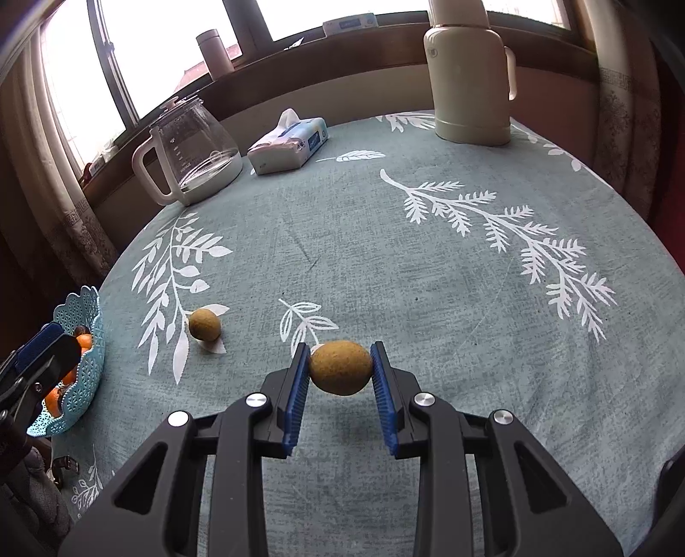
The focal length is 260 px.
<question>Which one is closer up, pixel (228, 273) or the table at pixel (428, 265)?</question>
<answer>The table at pixel (428, 265).</answer>
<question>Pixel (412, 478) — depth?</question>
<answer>94 mm.</answer>
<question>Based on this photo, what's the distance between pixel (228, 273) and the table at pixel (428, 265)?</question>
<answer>181 mm.</answer>
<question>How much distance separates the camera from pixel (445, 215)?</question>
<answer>212 mm.</answer>
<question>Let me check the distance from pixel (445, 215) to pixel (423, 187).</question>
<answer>53 mm.</answer>
